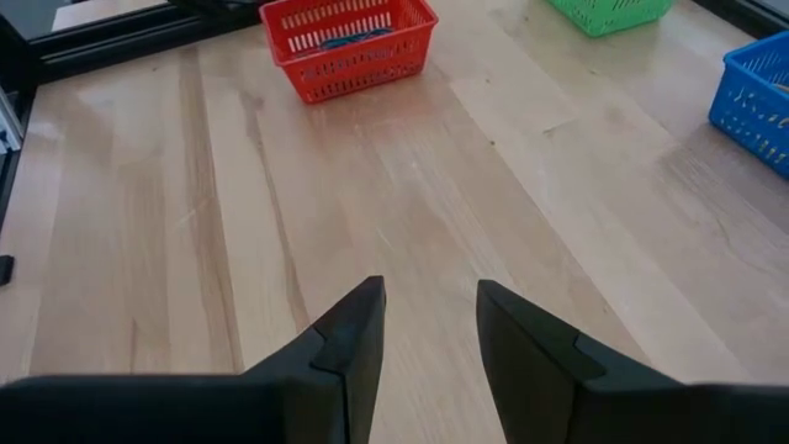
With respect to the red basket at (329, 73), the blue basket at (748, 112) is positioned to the right in the frame.
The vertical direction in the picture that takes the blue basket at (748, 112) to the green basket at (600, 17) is up.
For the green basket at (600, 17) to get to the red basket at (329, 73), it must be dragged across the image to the left.
